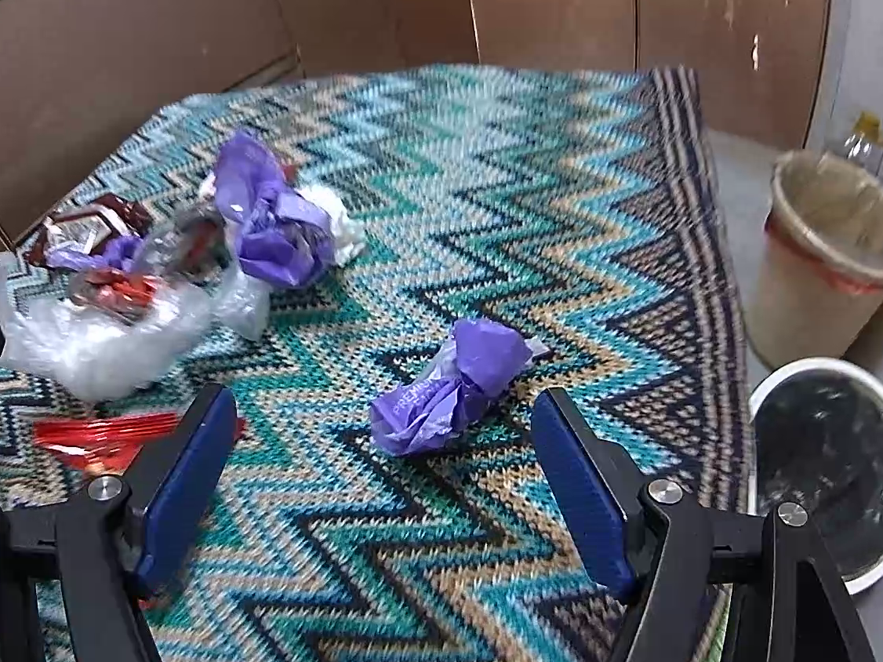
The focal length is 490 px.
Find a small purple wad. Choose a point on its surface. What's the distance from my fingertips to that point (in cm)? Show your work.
Where the fingertips would meet: at (386, 396), depth ≈ 12.9 cm
Small purple wad: at (481, 354), depth ≈ 18.2 cm
Ahead = object depth - fingertip depth = 18.2 - 12.9 = 5.3 cm
Right of the fingertips ≈ 3.7 cm
Down from the fingertips ≈ -0.1 cm
Distance = √(ahead² + right² + down²) = √(5.3² + 3.7² + (-0.1)²) = 6.5 cm
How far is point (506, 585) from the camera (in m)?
0.14
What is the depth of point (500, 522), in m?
0.16
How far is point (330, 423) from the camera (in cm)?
20.7
